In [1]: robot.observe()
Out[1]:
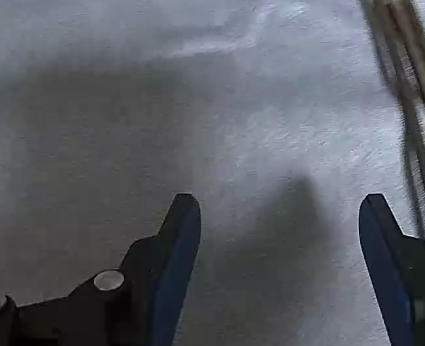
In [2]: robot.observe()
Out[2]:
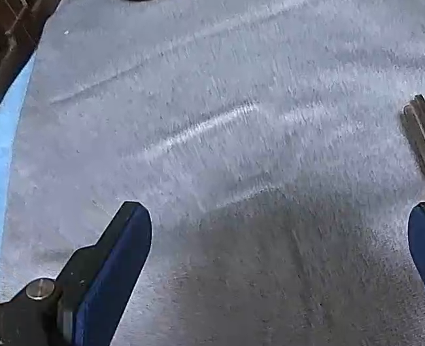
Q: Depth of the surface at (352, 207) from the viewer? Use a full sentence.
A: Seen from the camera, the surface at (352, 207) lies at a depth of 8.9 in.
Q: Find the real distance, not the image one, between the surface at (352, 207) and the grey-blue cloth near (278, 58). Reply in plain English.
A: Straight-line distance, the surface at (352, 207) to the grey-blue cloth near (278, 58): 5.7 in.
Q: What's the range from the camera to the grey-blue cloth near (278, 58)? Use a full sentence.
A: From the viewpoint of this photo, the grey-blue cloth near (278, 58) is 12.2 in away.
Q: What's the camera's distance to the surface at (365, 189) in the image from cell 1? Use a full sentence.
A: In camera coordinates, the surface at (365, 189) in the image from cell 1 has a depth of 6.3 in.
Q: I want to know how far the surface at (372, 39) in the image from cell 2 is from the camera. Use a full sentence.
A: From where the picture was taken, the surface at (372, 39) in the image from cell 2 is about 11.2 in away.
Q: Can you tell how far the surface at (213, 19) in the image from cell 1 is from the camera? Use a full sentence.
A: The surface at (213, 19) in the image from cell 1 sits 6.9 in from the camera.
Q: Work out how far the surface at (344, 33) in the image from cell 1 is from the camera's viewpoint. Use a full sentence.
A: Seen from the camera, the surface at (344, 33) in the image from cell 1 lies at a depth of 7.1 in.
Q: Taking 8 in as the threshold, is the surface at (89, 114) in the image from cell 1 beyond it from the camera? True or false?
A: false
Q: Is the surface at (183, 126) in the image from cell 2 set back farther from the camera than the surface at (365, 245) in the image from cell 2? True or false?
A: true
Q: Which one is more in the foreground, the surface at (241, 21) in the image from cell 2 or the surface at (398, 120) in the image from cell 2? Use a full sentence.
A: Between the surface at (241, 21) in the image from cell 2 and the surface at (398, 120) in the image from cell 2, the lens is nearest to the surface at (398, 120) in the image from cell 2.
